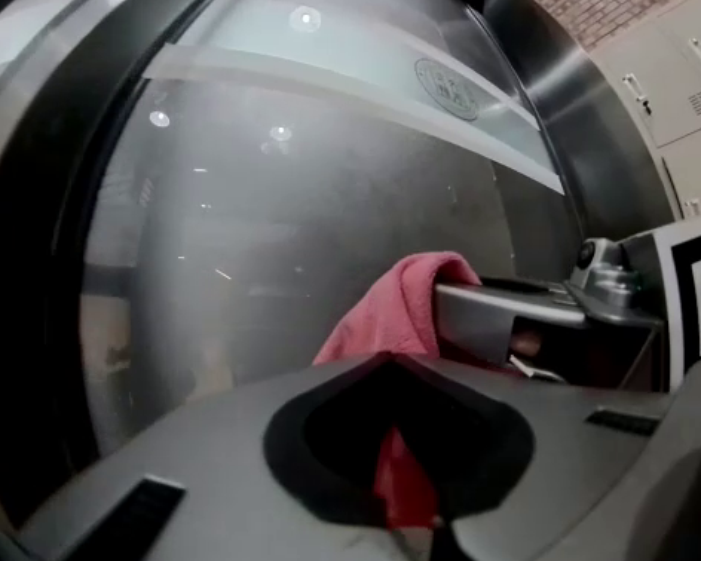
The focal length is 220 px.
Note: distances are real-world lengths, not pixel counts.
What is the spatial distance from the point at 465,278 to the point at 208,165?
0.18 metres

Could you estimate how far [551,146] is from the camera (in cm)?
34.4

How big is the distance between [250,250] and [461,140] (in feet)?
0.86

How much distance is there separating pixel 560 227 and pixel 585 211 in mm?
186

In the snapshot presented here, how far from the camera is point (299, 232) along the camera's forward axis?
14.6 cm

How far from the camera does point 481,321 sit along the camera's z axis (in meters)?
0.10

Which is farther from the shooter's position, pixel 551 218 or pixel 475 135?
pixel 551 218

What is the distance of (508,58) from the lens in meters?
0.37

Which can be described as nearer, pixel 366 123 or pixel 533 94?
pixel 366 123

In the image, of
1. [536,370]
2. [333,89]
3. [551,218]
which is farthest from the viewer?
[551,218]

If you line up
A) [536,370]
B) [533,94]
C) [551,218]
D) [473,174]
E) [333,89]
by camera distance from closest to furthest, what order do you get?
[536,370] < [333,89] < [473,174] < [551,218] < [533,94]

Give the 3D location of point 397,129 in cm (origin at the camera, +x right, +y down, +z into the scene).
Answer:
(4.4, -14.7, 18.5)

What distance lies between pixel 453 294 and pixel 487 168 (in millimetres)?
235

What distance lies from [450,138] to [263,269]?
0.24 m

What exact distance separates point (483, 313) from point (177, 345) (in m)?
0.17

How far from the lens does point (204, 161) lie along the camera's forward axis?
12.3cm

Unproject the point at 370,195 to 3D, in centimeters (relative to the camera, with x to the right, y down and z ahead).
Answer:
(1.5, -6.8, 16.9)

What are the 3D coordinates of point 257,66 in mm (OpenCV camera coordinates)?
(-88, -181, 136)

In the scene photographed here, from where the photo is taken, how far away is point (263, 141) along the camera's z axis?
0.452 ft

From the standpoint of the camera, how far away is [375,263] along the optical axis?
16.4 centimetres

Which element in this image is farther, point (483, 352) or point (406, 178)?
point (406, 178)

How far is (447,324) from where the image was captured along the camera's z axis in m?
0.11

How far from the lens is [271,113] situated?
5.52 inches
